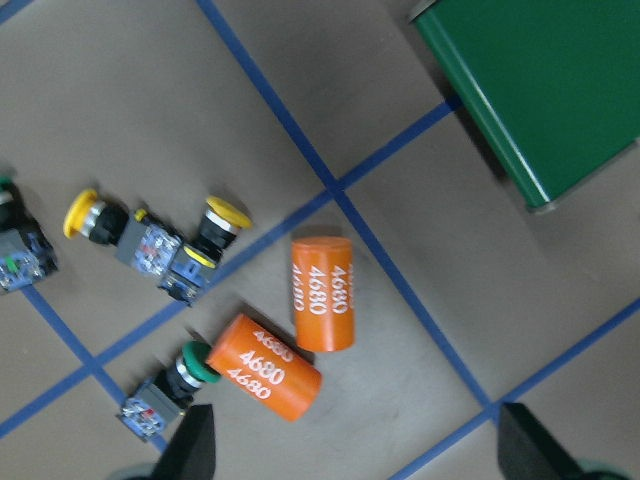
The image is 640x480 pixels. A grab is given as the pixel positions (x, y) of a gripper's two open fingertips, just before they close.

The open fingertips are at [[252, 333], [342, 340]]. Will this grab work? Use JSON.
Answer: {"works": false, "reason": "finger_hits_object"}

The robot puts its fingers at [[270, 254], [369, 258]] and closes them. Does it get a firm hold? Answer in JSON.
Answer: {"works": true}

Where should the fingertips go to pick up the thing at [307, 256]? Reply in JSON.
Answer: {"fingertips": [[279, 290], [362, 287]]}

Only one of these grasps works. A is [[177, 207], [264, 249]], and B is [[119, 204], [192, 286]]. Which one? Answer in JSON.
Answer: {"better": "A", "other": "too_narrow"}

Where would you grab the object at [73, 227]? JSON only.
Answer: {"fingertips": [[133, 275], [171, 211]]}

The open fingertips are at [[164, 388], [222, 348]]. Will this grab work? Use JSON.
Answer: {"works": false, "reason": "too_narrow"}

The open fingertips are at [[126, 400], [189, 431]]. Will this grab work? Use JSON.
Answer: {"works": false, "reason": "off_balance"}

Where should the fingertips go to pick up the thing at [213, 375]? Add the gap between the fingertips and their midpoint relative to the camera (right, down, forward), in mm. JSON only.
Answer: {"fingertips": [[169, 337], [222, 388]], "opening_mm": 58, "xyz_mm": [-100, 97, 362]}

